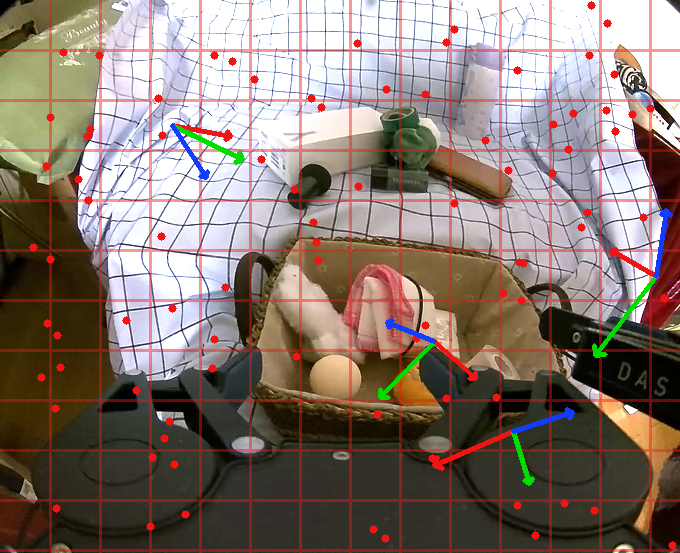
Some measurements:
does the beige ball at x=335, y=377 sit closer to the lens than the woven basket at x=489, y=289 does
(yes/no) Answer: yes
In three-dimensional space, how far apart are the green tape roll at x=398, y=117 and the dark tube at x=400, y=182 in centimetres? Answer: 8.6cm
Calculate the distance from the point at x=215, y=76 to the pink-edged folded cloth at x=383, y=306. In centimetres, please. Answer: 53.7cm
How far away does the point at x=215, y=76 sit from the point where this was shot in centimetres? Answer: 47.8cm
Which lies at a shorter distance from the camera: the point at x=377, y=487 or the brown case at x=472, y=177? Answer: the point at x=377, y=487
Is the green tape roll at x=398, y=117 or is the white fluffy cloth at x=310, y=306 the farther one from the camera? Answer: the green tape roll
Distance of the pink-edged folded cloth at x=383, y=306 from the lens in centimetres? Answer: 25.7cm
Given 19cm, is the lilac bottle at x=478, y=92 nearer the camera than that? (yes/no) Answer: no
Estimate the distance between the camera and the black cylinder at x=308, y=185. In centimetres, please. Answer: 32.1cm
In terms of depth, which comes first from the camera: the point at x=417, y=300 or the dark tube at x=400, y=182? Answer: the point at x=417, y=300
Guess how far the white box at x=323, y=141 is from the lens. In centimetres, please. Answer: 33.1cm
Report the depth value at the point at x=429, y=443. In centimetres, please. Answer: 5.9cm
